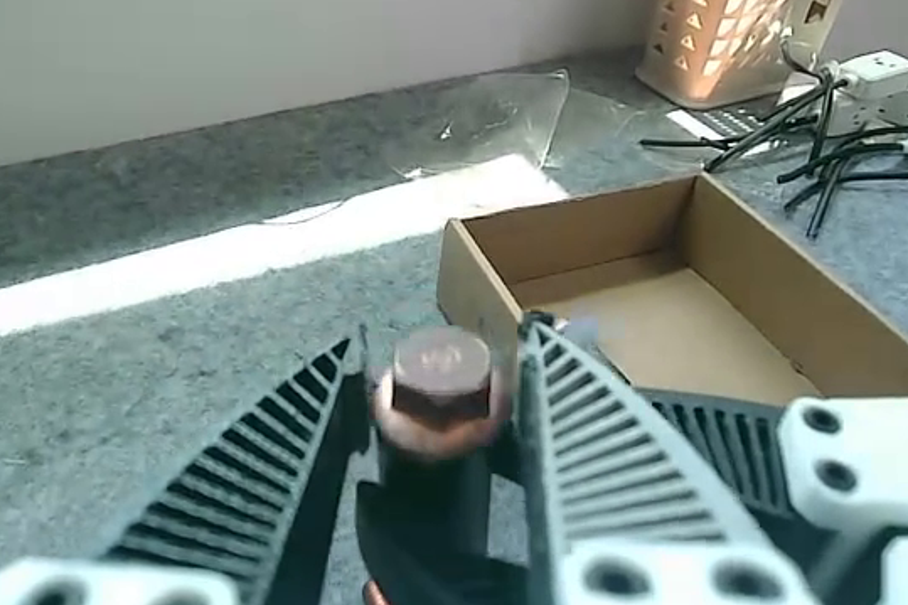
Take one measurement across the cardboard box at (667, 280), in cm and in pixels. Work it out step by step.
True size ≈ 18.6 cm
Edge pixels: (441, 251), (868, 306)
Size in the image = √((868 - 441)² + (306 - 251)²) = 431 px
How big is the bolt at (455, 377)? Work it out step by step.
True size ≈ 1.5 cm
Edge pixels: (393, 377), (491, 377)
Size in the image = 491 - 393 = 98 px
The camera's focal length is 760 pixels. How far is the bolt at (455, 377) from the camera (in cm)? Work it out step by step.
Distance = focal length · true size / size in the image = 760 · 1.5 / 98 = 11.6 cm
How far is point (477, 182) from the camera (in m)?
0.473
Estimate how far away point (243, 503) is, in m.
0.089
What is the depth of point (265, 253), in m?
0.403
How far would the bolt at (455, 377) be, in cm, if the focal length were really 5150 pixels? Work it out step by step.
Distance = focal length · true size / size in the image = 5150 · 1.5 / 98 = 78.8 cm
